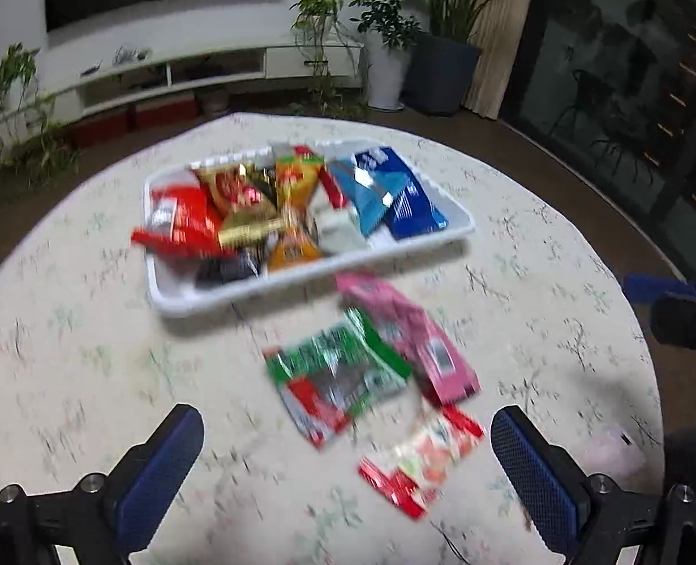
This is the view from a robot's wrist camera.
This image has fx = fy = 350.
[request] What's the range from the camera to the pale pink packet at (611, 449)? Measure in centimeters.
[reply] 20.6 centimeters
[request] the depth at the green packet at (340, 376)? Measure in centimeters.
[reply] 22.5 centimeters
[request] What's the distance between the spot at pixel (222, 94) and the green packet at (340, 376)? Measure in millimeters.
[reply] 2142 millimeters
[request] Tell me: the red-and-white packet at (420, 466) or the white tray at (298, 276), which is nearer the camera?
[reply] The red-and-white packet
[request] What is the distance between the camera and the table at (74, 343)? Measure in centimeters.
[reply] 22.1 centimeters
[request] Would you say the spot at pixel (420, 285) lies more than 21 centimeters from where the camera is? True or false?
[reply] True
